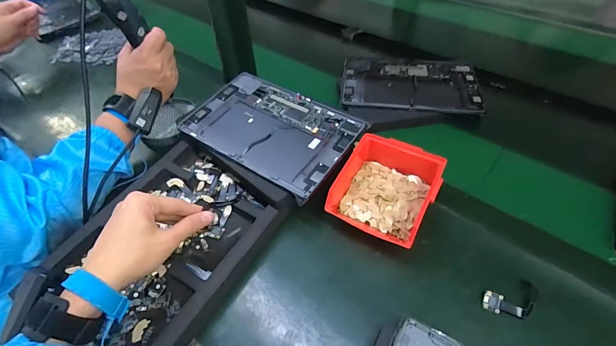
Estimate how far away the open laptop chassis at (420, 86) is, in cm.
66.2
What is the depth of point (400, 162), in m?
0.43
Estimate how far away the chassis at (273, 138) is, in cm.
53.3
